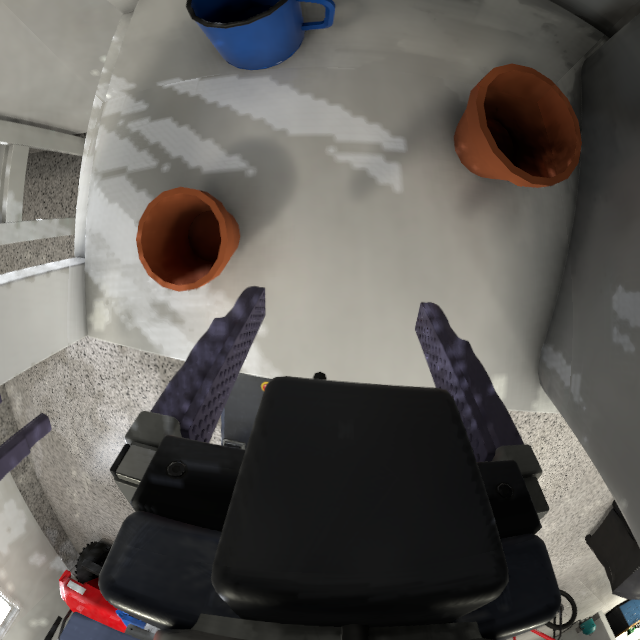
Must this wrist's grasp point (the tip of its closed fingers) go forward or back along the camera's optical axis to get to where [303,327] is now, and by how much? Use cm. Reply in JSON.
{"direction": "forward", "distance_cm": 11.3}

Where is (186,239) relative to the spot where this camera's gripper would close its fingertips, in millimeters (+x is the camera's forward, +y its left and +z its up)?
(86, 126, 63)

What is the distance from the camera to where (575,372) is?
0.208m

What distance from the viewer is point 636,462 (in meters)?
0.116

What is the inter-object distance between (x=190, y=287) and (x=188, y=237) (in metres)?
0.075

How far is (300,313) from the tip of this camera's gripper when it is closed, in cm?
11.3

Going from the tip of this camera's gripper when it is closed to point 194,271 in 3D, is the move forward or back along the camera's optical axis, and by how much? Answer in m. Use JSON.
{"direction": "forward", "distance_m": 0.067}

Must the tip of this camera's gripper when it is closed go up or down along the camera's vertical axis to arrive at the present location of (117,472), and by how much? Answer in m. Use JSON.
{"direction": "down", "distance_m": 0.042}

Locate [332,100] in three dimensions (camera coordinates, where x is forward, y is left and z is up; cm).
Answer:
(22.4, -1.0, 18.2)

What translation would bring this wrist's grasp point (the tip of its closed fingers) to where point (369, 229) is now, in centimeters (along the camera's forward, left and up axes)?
(8.6, -2.9, 6.8)

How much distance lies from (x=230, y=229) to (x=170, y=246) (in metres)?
0.066

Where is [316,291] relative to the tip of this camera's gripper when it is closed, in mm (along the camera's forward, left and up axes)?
(103, 15, 18)

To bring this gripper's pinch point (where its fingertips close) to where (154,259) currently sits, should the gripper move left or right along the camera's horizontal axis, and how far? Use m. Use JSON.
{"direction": "left", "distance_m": 0.133}

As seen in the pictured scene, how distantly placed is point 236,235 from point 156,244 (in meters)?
0.063

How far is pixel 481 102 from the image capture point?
5.85 inches

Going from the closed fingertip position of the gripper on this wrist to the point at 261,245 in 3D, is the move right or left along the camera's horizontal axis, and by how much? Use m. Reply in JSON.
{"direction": "left", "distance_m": 0.061}

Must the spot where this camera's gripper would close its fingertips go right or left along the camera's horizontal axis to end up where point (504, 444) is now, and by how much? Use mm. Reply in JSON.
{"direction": "right", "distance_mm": 41}

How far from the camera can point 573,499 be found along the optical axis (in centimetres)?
175.1

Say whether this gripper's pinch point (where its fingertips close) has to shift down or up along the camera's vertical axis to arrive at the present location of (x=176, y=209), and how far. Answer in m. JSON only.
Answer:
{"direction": "up", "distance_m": 0.077}

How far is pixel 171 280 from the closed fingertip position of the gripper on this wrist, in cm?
12.6
